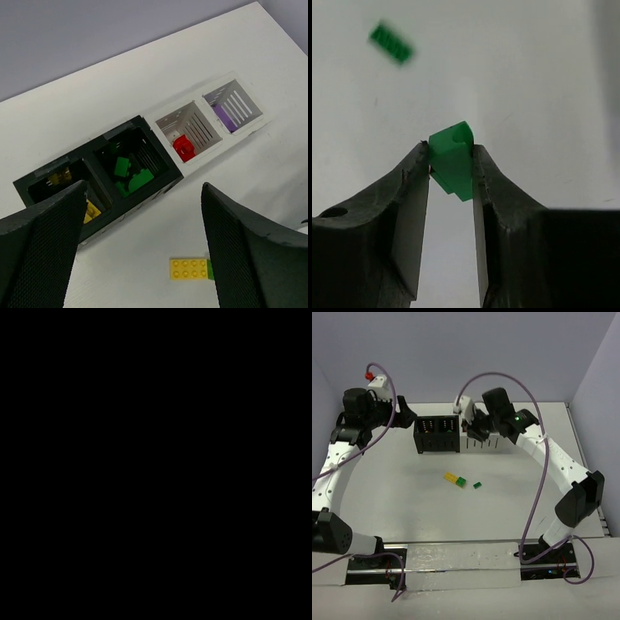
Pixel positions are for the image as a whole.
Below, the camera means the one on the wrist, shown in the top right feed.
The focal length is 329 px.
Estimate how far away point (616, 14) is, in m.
0.232
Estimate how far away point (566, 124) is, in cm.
29.5
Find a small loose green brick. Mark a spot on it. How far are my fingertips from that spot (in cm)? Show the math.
Where the fingertips would meet: at (450, 150), depth ≈ 14.9 cm
Small loose green brick: at (390, 44), depth ≈ 24.7 cm
Forward = object depth − fingertip depth = 24.7 − 14.9 = 9.8 cm
Right of the fingertips ≈ -4.8 cm
Down from the fingertips ≈ -6.8 cm
Total distance = √(forward² + right² + down²) = √(9.8² + (-4.8)² + (-6.8)²) = 12.9 cm
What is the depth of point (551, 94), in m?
0.283
